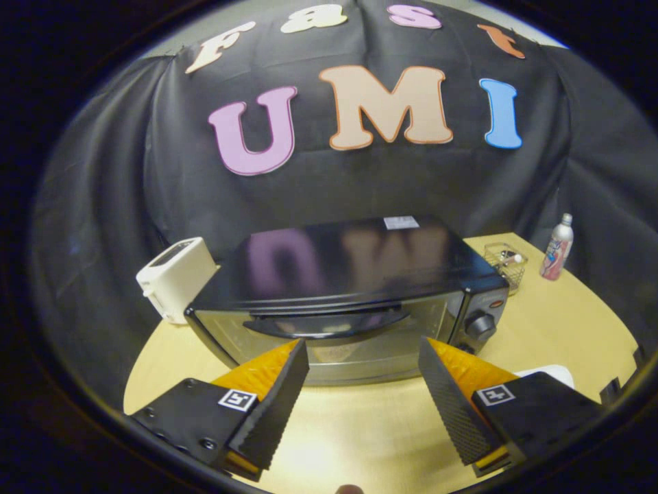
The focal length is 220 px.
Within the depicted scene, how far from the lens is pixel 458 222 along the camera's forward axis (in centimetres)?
64.7

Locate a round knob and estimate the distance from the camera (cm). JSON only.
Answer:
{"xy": [480, 324], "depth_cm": 16.9}

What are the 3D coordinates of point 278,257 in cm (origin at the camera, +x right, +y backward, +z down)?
(-6.5, -28.3, 1.5)

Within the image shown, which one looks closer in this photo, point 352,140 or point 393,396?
point 393,396

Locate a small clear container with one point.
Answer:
[506, 264]

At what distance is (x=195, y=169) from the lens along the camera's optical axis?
65.5 centimetres

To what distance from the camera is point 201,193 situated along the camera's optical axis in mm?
695

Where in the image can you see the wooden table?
[559,322]

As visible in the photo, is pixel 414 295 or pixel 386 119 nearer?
pixel 414 295

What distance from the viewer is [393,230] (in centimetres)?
31.3

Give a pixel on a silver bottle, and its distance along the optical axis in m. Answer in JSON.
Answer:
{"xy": [557, 247], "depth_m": 0.322}

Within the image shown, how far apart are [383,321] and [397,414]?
19.5 cm

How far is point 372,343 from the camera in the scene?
0.206 meters

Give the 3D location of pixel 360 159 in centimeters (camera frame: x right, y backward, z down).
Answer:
(8.1, -58.6, -28.4)

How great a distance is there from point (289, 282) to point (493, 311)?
0.213m

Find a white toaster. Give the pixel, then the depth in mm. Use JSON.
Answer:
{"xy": [175, 278], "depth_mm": 420}

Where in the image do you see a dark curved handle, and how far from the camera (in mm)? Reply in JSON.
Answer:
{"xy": [326, 324], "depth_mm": 172}

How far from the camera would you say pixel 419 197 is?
0.622 meters

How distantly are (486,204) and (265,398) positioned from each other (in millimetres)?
796

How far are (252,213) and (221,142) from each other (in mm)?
307

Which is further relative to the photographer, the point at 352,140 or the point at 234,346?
the point at 352,140

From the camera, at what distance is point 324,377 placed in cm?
25.6

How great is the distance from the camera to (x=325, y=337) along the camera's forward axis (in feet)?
0.530
